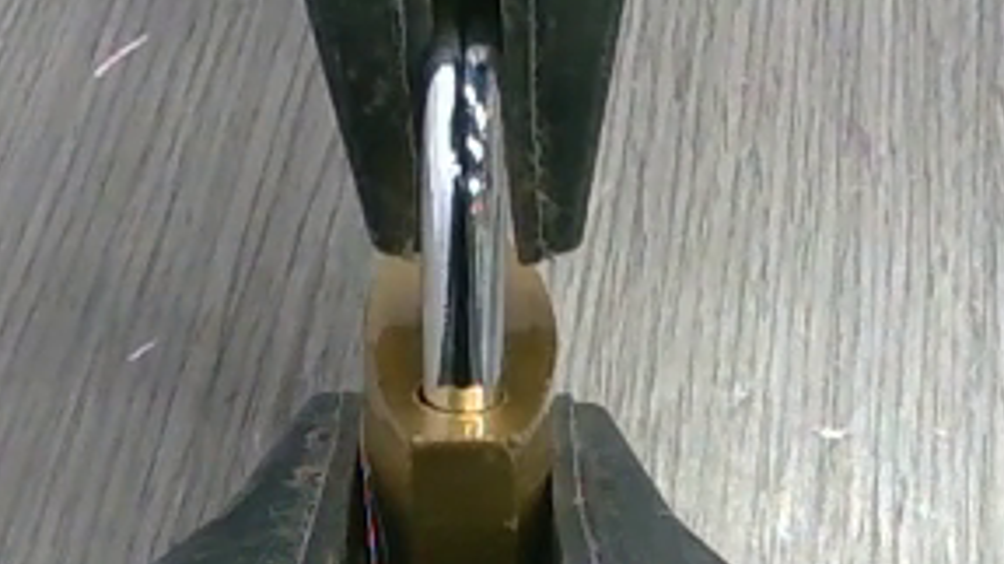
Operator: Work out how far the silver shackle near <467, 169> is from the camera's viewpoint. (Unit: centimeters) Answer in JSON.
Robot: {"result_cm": 10.8}
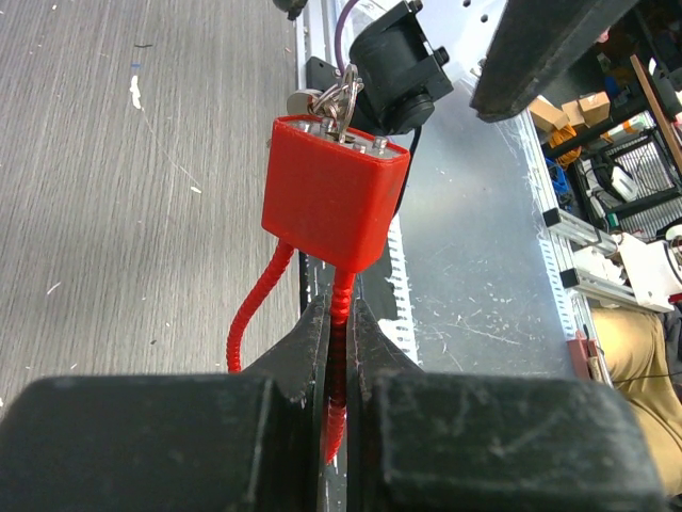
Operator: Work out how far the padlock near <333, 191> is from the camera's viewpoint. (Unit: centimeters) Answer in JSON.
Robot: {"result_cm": 9.8}
